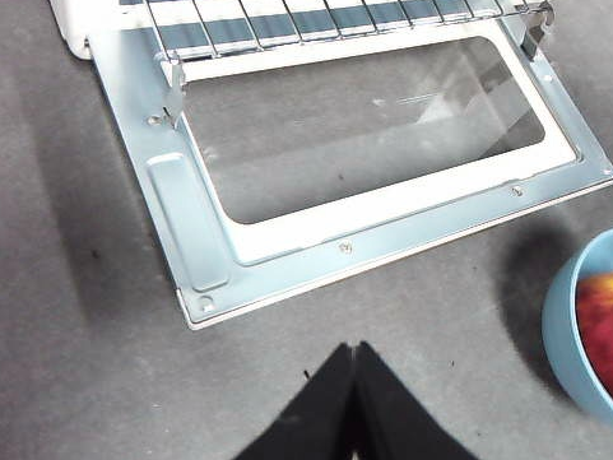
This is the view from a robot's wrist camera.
Q1. What distance is point [208, 135] from the camera at (meters)? Round it.
A1. 0.36 metres.

Q2. Can the camera see the table right now? (Y/N)
A2. Y.

Q3. Work out which of point [574, 235] and point [189, 71] is closer to the camera.
A3. Point [189, 71].

